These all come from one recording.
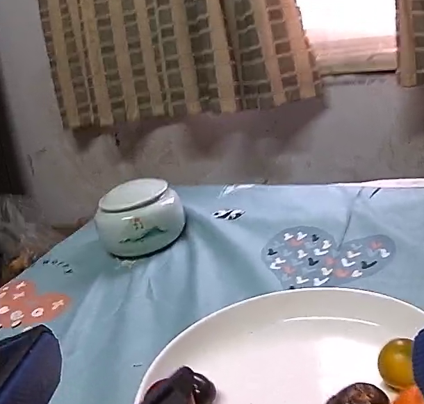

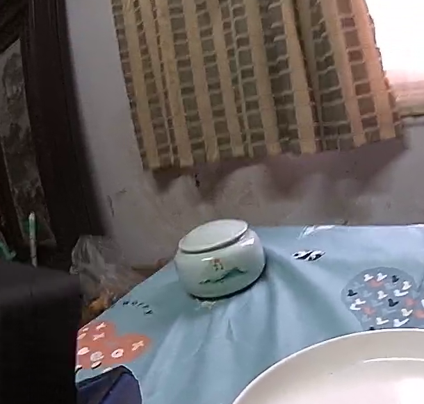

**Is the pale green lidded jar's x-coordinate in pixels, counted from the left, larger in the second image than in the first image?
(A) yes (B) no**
A

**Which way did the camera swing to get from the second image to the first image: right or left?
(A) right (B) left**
A

